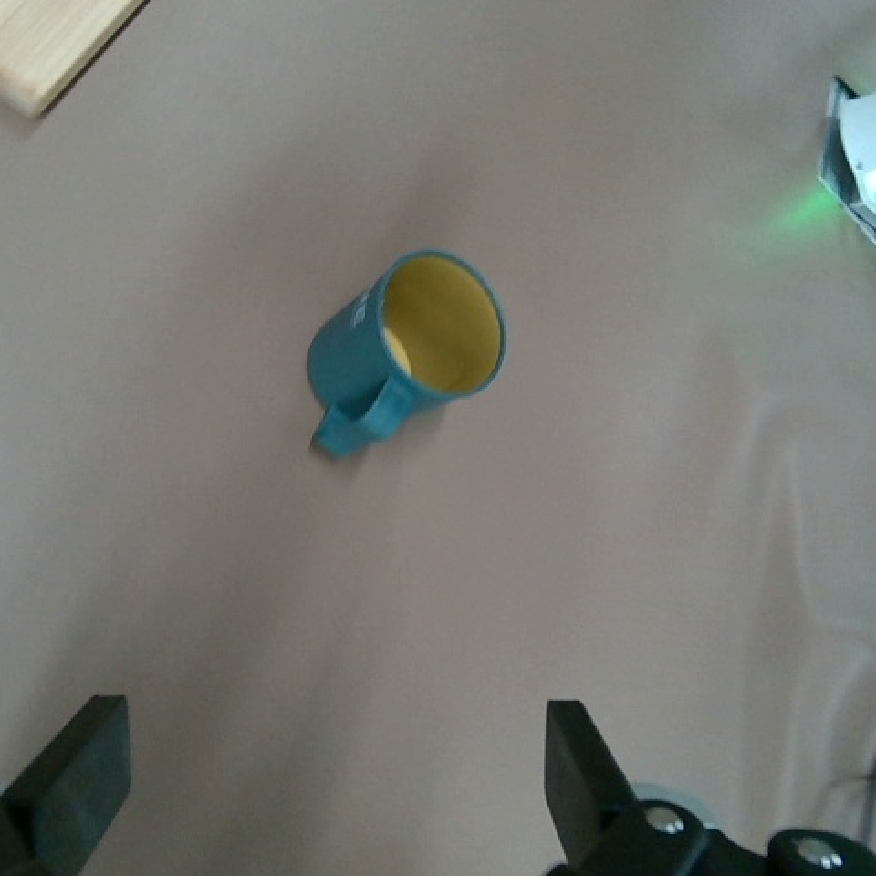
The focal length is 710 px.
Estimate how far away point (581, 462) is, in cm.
54.2
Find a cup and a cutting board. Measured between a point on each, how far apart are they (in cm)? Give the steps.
Cup: at (417, 345), depth: about 43.9 cm
Cutting board: at (22, 46), depth: about 36.8 cm
Gap in the image plane: about 25.7 cm
Depth gap = 43.9 - 36.8 = 7.1 cm
Distance = sqrt(gap in the image plane^2 + depth gap^2) = sqrt(25.7^2 + 7.1^2) = 26.7 cm
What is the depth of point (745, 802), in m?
0.56
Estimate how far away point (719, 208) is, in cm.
70.6
